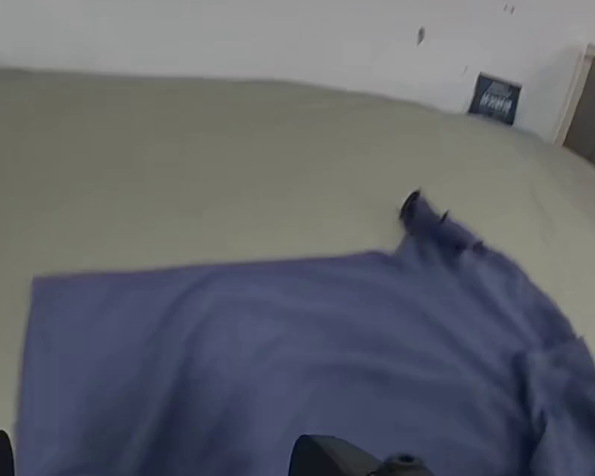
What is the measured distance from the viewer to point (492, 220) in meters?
0.698

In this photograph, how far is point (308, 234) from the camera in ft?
1.789

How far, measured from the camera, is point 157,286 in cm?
41.3

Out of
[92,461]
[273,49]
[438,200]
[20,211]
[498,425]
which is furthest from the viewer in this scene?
[273,49]

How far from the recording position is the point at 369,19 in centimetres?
107.3

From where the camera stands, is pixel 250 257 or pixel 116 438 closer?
pixel 116 438

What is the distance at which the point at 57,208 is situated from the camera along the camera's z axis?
475mm

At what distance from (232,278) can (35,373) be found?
0.736 ft

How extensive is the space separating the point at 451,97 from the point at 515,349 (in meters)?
0.969

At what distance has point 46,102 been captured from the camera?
2.425 ft

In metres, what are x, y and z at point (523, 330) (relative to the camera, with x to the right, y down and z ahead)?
(0.295, 0.108, 0.501)

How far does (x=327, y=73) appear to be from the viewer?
3.749ft

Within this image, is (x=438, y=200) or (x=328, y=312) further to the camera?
(x=438, y=200)

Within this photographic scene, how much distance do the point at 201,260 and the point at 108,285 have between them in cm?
10.8

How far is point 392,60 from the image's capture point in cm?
115.0

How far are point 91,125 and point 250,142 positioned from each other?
0.284 metres

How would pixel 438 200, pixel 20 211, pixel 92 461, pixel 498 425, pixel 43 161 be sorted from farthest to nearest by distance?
pixel 438 200 → pixel 43 161 → pixel 20 211 → pixel 498 425 → pixel 92 461

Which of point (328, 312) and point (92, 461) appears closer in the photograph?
point (92, 461)

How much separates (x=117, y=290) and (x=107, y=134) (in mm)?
380

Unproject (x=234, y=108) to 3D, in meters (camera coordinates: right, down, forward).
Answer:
(-0.119, -0.265, 0.844)

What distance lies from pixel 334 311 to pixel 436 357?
0.121 metres

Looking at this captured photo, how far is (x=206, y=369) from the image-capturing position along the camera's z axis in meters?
0.355

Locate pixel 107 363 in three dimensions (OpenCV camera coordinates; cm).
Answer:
(-15.9, 11.0, 33.0)
